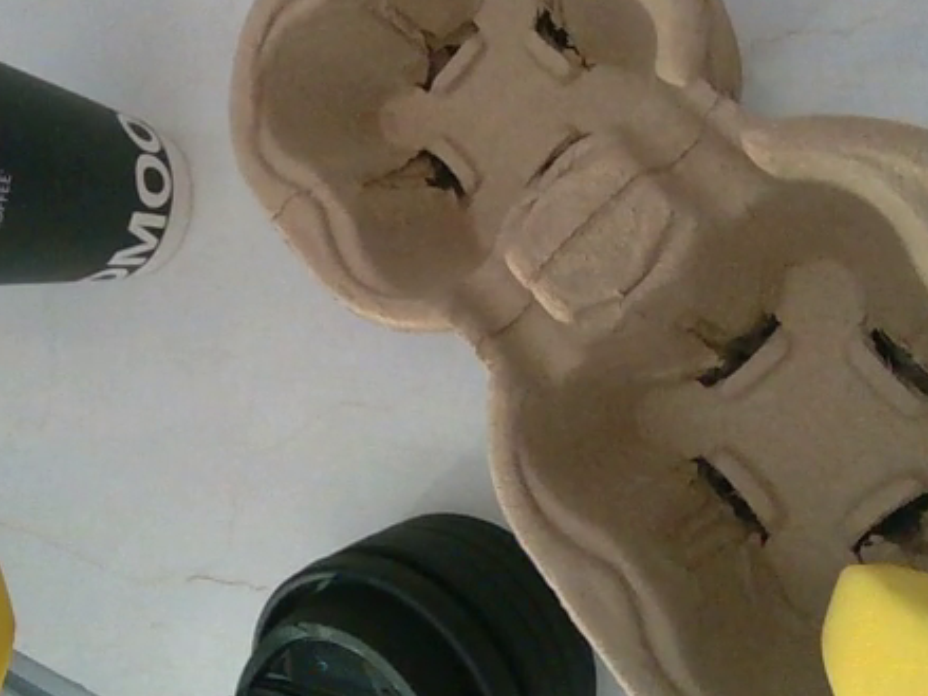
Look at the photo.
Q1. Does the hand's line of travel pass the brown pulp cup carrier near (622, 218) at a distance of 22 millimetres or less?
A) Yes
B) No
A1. B) No

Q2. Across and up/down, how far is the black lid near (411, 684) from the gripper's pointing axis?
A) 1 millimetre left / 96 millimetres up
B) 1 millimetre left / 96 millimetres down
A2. B) 1 millimetre left / 96 millimetres down

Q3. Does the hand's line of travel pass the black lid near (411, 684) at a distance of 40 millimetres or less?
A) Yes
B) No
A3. B) No

